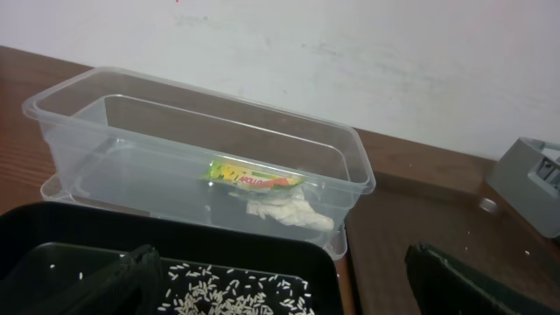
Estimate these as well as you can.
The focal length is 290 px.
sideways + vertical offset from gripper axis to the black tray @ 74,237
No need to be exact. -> Left 18 cm and down 10 cm.
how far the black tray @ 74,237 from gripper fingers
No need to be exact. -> About 24 cm.
